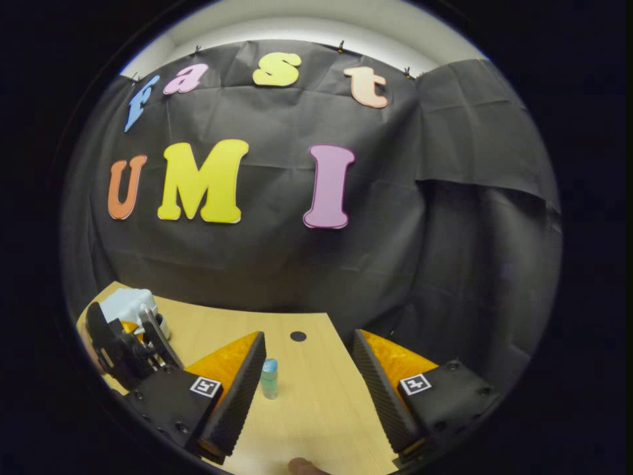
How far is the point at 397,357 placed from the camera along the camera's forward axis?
94mm

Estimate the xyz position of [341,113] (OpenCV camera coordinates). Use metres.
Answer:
(0.101, -0.553, 0.684)

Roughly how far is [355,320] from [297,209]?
0.58 m

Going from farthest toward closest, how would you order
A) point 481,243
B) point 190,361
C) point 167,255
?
point 167,255, point 481,243, point 190,361

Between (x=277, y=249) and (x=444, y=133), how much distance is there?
871 millimetres

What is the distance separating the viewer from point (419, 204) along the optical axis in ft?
2.62

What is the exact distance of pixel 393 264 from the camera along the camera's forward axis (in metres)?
0.80

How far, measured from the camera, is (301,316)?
73.7cm

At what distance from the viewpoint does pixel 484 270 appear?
1.711 ft

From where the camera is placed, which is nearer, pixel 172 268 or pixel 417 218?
pixel 172 268

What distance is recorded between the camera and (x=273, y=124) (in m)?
0.65

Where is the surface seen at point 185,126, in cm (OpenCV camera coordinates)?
(-50.3, -49.2, 58.0)

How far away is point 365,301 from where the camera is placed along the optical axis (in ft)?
2.66

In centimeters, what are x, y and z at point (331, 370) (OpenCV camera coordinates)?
(4.5, 40.5, 45.4)

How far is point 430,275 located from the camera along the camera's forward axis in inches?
29.29

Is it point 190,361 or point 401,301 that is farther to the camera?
point 401,301

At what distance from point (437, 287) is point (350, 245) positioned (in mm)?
404

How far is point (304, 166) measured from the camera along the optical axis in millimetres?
672

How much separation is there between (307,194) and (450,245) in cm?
57.3

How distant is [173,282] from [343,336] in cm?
76.7

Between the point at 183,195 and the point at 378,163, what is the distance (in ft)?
2.40

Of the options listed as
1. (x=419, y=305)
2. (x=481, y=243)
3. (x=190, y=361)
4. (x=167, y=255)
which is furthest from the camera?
(x=419, y=305)

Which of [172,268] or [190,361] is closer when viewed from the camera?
[190,361]
